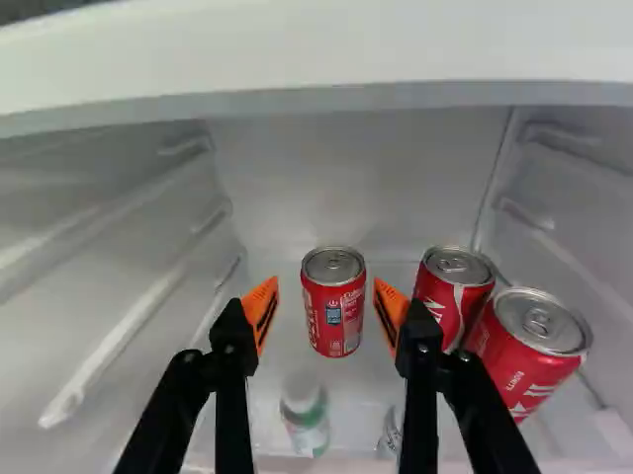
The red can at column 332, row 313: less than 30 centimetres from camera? Yep.
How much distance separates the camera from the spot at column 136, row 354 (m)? ~0.192 metres.
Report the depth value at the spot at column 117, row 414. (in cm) ~17.5 centimetres.
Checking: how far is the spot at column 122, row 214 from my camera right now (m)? ~0.181 metres.
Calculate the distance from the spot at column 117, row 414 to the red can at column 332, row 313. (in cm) ~18.2 centimetres.
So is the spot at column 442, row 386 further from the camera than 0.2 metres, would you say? Nope.
